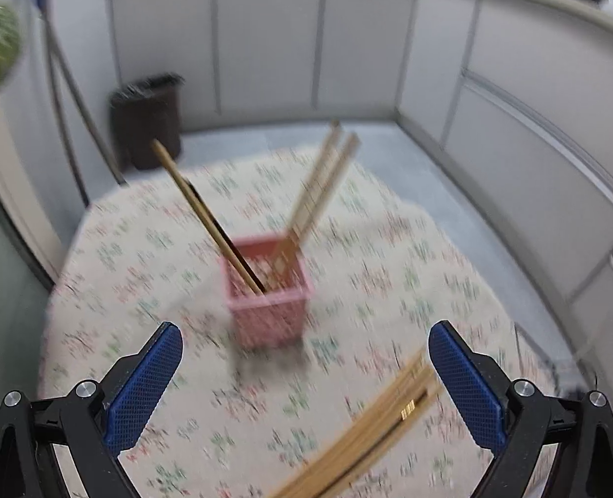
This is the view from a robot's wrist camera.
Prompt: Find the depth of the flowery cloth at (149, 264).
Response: About 37.7 centimetres

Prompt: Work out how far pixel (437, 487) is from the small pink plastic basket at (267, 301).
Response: About 25.5 centimetres

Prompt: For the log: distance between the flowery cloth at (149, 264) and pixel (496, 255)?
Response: About 90.0 centimetres

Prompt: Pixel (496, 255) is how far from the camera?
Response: About 80.1 centimetres

